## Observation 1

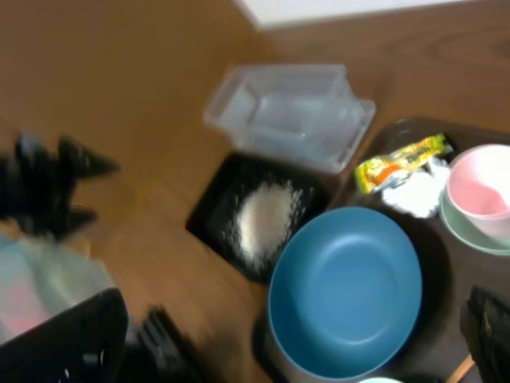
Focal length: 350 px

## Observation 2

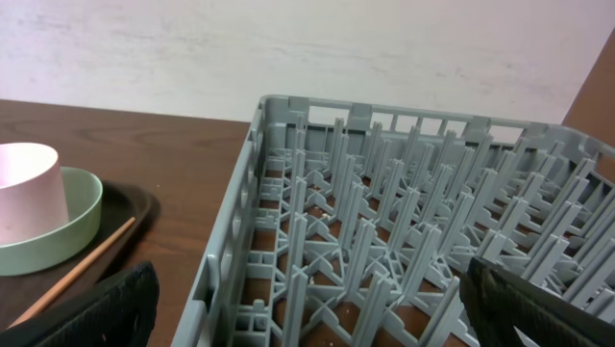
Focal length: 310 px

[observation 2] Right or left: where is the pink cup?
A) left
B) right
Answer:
A
